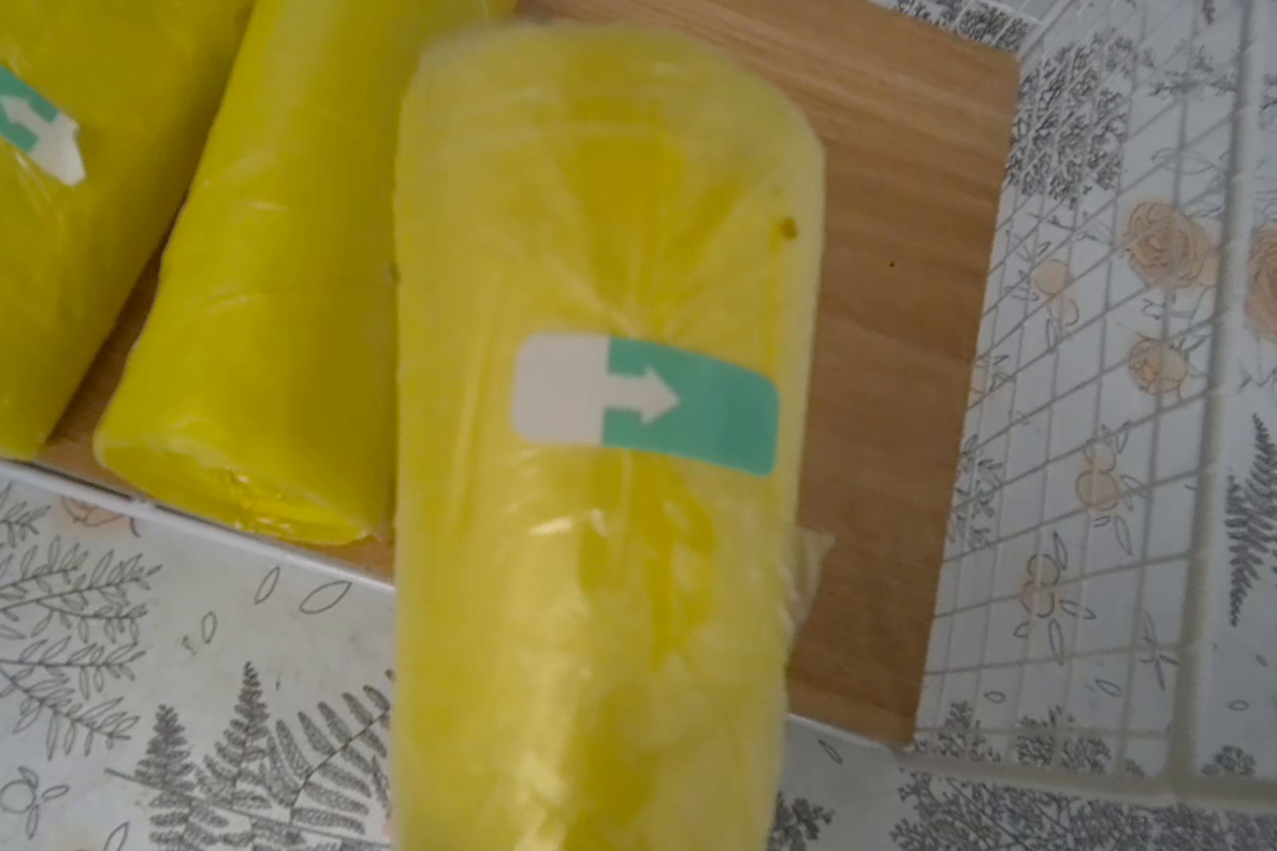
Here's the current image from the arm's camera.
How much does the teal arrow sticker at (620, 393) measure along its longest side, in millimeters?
27 millimeters.

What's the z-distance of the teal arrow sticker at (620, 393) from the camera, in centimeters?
6.7 centimeters.

